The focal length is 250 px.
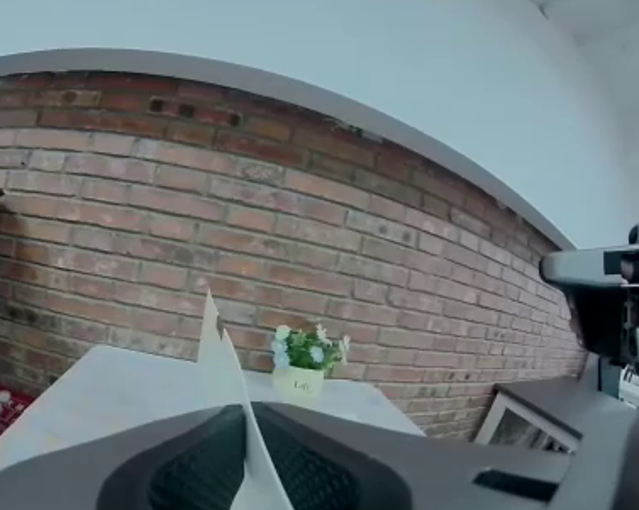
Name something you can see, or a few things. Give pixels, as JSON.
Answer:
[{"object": "thin cream sheet", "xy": [231, 378]}]

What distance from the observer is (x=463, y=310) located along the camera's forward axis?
35.49 inches

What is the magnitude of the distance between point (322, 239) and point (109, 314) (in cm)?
57.3

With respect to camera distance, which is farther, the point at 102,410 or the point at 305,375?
the point at 305,375

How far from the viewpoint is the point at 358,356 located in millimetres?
737

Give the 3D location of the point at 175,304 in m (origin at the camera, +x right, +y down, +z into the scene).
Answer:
(-0.336, 0.115, 0.531)

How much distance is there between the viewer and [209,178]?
555 millimetres

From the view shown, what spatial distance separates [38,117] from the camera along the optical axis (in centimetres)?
36.2

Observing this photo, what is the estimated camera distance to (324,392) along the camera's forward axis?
623 millimetres

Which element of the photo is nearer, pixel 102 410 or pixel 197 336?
pixel 102 410

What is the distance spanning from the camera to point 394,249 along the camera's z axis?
762mm

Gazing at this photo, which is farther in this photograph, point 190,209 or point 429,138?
point 429,138

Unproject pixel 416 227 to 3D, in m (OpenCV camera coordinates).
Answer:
(0.288, -0.082, 0.790)

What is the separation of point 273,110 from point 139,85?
13.48 inches

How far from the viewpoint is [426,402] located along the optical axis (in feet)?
2.867

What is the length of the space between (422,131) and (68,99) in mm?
876

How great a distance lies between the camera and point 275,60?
0.464 meters

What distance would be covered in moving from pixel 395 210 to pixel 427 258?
0.185 meters
